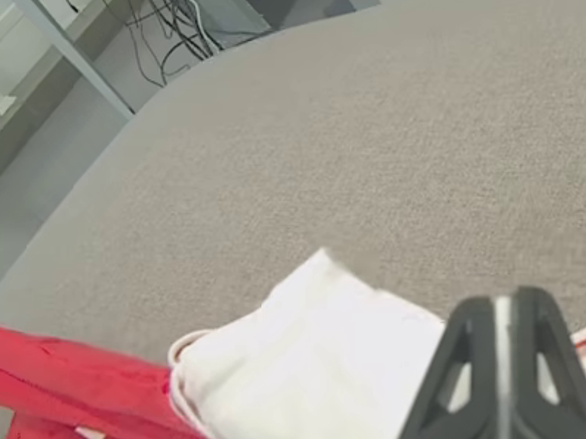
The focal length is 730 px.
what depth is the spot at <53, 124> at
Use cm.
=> It's roughly 210.9 cm from the lens.
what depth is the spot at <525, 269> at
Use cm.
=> It's roughly 25.3 cm from the lens.
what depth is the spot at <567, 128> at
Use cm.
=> It's roughly 28.7 cm from the lens.
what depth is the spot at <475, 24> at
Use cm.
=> It's roughly 40.3 cm from the lens.
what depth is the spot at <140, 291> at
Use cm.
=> It's roughly 47.7 cm from the lens.
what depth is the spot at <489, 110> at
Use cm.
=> It's roughly 33.4 cm from the lens.
